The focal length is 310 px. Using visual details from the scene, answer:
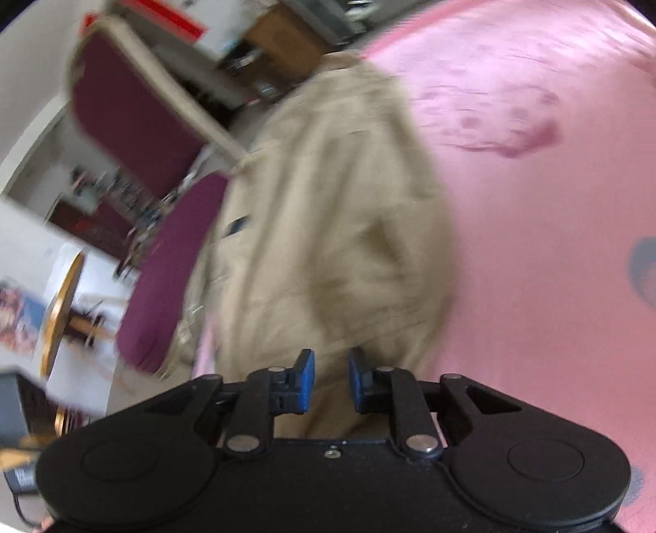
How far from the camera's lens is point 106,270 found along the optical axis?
2.779 m

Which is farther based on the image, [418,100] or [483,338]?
[418,100]

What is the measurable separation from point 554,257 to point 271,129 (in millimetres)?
424

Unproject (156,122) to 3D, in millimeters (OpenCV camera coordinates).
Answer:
(-352, -318, 465)

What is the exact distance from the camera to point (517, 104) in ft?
0.517

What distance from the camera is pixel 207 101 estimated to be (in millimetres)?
3168

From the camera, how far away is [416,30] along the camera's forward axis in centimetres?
30.9

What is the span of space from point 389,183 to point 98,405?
11.971 feet

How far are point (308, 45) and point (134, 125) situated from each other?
1.759 meters

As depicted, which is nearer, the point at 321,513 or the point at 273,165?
the point at 321,513

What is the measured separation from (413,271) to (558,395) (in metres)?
0.095

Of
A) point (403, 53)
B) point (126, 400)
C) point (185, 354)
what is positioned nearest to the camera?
point (403, 53)

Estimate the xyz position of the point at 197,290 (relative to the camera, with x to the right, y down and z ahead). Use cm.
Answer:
(-19.0, 1.0, 39.3)

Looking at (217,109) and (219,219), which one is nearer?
(219,219)

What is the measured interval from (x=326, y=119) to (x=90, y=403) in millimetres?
3614

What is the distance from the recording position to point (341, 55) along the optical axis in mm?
365

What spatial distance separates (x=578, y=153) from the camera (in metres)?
0.117

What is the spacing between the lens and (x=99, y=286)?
2688 mm

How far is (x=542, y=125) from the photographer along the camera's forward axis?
0.139m

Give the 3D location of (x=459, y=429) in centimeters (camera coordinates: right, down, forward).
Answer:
(3.1, 3.7, 6.6)

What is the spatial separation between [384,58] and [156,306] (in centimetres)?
48.8

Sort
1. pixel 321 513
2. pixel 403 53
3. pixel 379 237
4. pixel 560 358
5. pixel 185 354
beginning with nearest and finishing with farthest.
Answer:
pixel 321 513 → pixel 560 358 → pixel 379 237 → pixel 403 53 → pixel 185 354

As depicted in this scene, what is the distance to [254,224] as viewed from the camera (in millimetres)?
311
